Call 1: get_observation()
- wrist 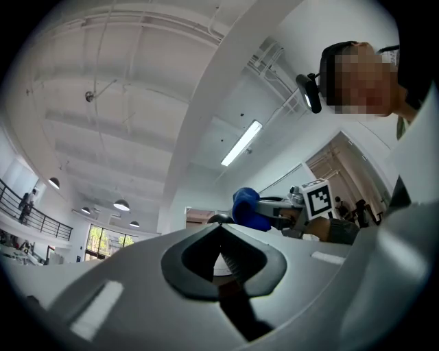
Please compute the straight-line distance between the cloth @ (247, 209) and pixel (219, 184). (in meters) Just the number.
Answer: 3.42
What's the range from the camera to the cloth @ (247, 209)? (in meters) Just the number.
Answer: 0.25
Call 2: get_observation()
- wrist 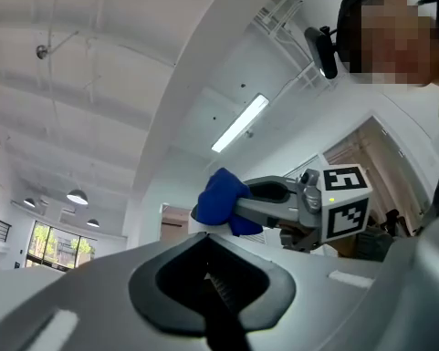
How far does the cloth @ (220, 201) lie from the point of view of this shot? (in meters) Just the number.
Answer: 0.20
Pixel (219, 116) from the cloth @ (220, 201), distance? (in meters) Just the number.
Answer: 2.78
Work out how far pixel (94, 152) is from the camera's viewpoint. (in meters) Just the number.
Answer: 2.51
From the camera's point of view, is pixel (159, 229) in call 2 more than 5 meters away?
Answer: no
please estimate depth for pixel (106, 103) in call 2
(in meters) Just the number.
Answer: 1.86
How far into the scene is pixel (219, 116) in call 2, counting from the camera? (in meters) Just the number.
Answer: 2.68
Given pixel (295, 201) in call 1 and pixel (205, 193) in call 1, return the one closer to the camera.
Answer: pixel (295, 201) in call 1
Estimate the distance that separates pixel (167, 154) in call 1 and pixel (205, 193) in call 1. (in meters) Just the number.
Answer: 1.63
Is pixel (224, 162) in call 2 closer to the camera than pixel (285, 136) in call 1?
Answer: no
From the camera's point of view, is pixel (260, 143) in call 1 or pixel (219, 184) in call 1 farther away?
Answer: pixel (219, 184) in call 1
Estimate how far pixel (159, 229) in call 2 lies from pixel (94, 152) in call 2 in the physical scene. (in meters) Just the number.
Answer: 2.47
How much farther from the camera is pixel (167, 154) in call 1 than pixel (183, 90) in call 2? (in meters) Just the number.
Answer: 1.86
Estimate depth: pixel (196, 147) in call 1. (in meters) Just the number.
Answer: 1.00
